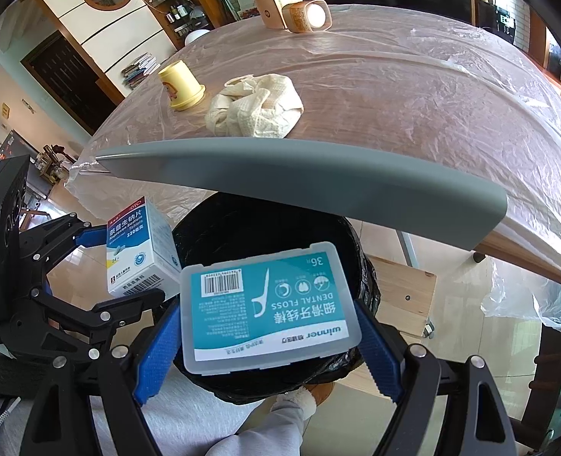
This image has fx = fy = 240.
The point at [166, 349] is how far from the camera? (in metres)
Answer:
0.080 meters.
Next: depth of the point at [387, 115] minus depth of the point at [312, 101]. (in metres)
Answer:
-0.021 meters.
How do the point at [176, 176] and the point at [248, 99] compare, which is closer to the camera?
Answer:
The point at [248, 99].
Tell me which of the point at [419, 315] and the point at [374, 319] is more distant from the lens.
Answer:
The point at [419, 315].
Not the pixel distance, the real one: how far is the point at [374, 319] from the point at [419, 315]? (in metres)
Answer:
0.359 meters.
